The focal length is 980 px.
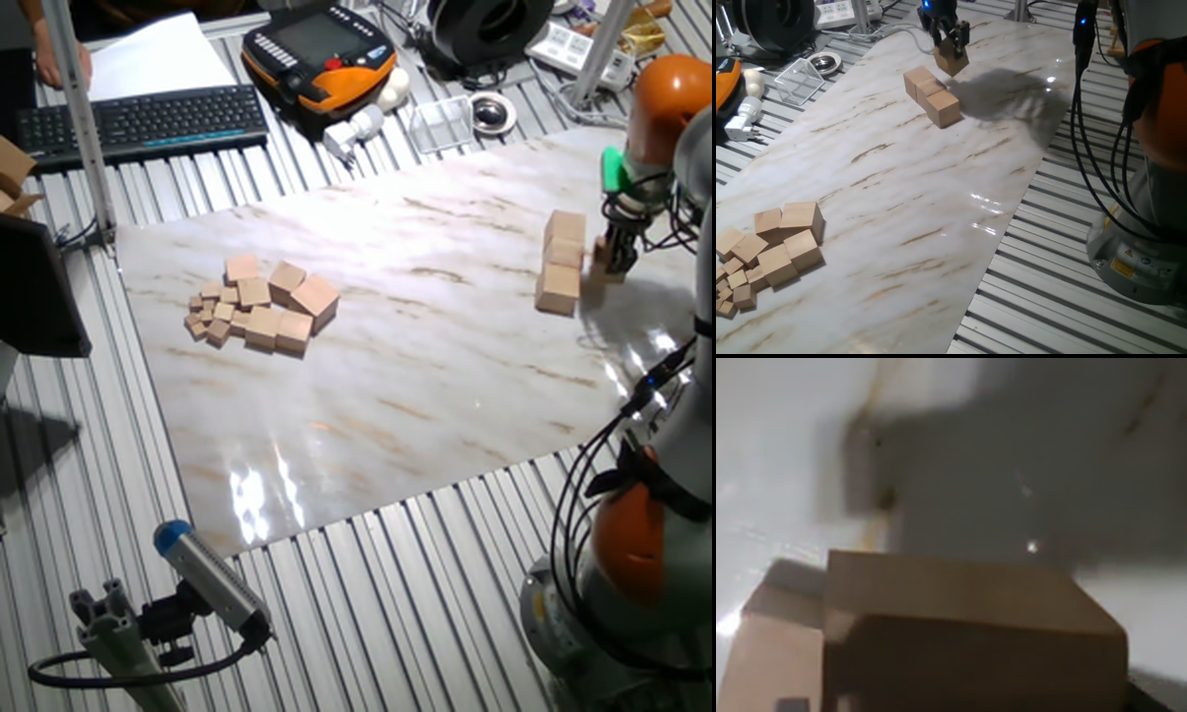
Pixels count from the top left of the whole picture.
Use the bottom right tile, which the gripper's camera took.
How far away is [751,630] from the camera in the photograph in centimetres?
33.1

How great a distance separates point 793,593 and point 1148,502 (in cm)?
14.2

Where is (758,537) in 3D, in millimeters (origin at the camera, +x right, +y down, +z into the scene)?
(-77, 1, 388)

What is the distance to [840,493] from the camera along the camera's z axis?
0.389 meters

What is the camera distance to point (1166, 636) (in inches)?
15.93

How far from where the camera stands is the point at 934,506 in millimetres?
393

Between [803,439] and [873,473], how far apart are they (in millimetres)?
31

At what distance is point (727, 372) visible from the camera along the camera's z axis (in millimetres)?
380

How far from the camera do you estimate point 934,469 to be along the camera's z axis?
0.391m

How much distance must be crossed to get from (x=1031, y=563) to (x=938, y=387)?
3.08 inches

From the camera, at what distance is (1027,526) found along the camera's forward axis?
1.300 ft

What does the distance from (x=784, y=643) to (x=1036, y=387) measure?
0.468 ft

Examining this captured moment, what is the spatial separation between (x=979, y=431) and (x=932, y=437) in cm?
1.9

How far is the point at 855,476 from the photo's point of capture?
38.9 centimetres

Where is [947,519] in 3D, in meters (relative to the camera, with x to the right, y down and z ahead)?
(-0.002, -0.006, 0.394)

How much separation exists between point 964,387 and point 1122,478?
0.070 metres

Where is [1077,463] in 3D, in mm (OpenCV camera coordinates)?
(48, -28, 396)

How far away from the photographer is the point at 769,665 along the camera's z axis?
0.332 meters
